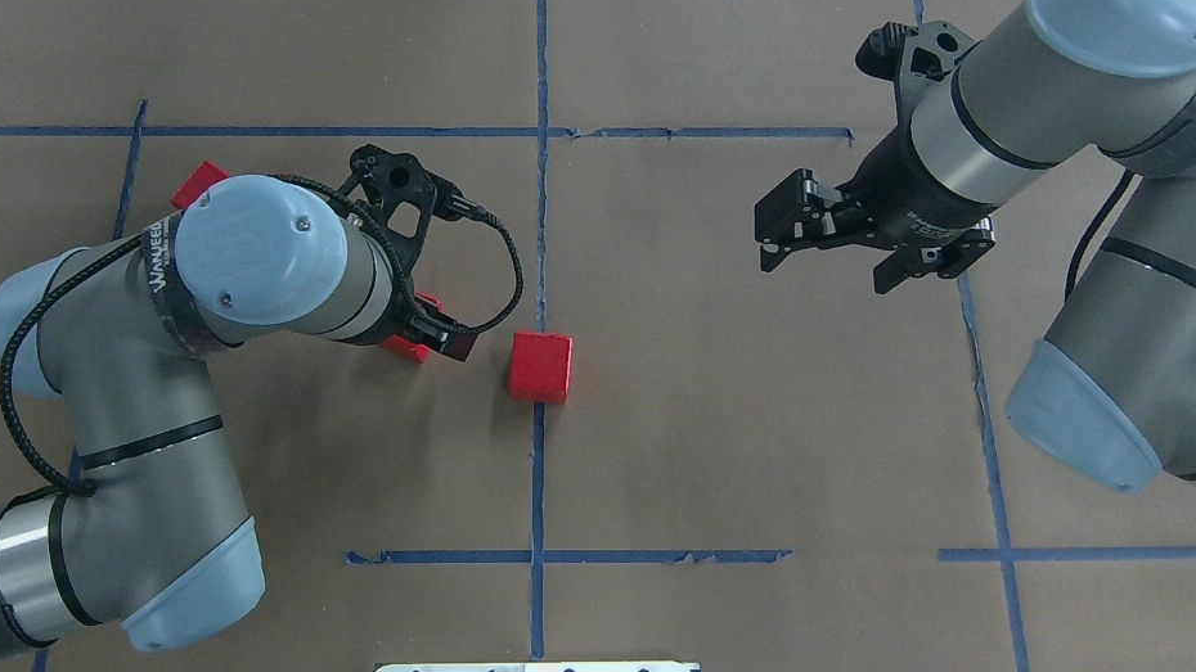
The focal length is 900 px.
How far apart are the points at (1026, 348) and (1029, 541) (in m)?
0.169
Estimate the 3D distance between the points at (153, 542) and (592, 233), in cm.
48.6
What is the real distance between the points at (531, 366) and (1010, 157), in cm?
42.1
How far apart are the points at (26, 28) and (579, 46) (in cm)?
57.5
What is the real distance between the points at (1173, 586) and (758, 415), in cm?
36.7
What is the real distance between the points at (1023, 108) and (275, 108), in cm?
69.5
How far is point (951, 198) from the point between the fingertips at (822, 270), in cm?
15.9
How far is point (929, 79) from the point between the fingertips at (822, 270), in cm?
17.8
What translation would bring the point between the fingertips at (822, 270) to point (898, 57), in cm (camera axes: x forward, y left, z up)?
-11.5, -1.3, 13.6
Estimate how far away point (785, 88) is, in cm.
92.0
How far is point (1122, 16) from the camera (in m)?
0.385
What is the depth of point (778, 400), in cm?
80.3
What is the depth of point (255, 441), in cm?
78.9
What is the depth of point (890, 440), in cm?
79.5
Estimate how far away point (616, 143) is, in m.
0.896
